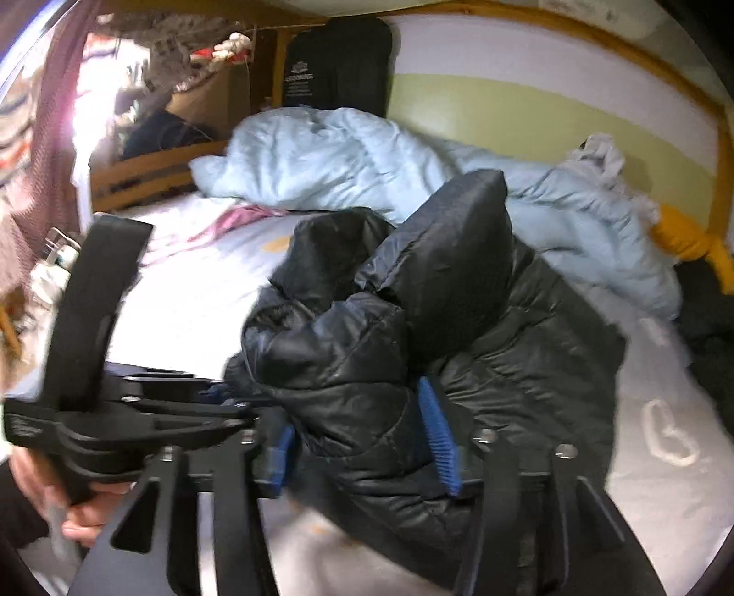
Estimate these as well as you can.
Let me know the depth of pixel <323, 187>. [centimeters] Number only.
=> 71.5
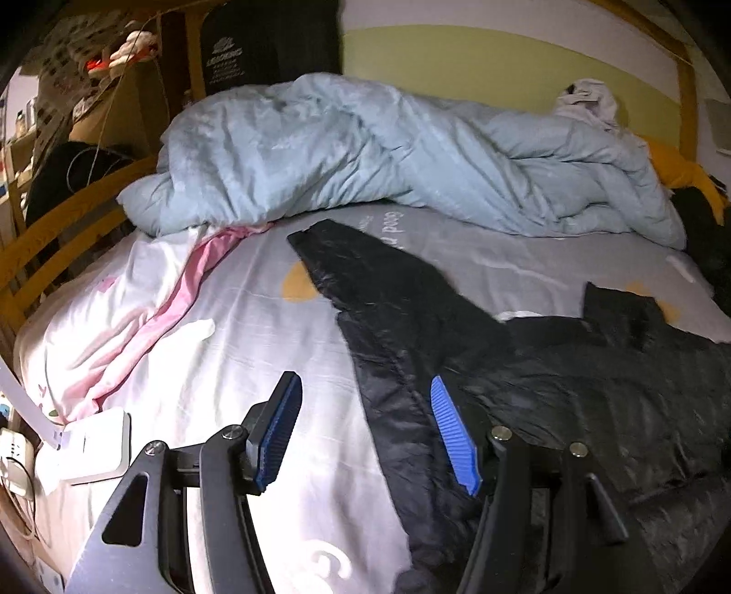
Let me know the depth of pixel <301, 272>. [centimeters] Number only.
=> 43.3
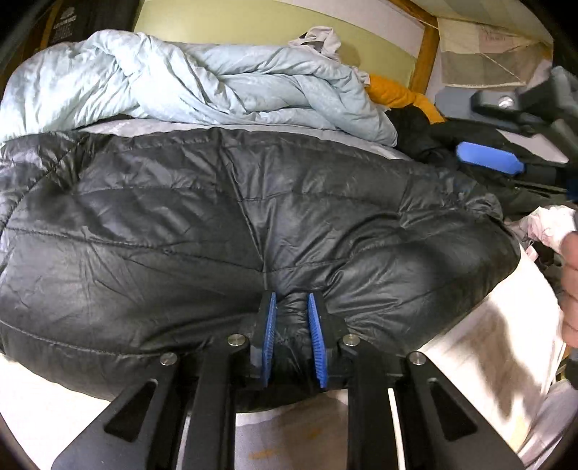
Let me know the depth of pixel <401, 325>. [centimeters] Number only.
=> 11.3
